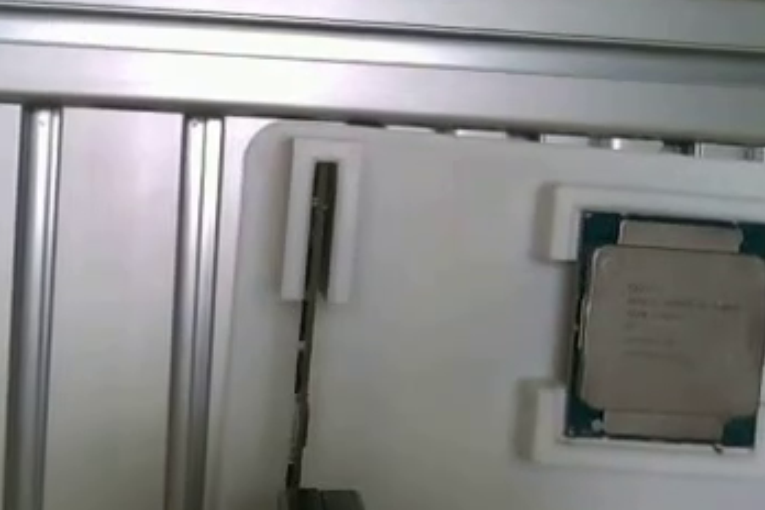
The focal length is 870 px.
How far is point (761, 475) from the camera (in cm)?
20.8
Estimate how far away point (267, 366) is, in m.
0.206
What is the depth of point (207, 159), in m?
0.214
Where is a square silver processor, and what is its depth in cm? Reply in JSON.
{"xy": [671, 348], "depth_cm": 19.5}
